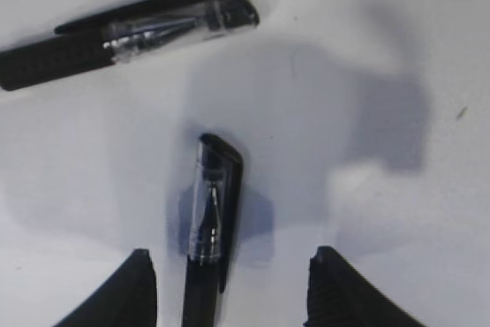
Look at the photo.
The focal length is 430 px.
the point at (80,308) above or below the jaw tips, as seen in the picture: Below.
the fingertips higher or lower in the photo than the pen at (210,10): Lower.
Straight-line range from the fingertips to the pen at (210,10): 2.6 in.
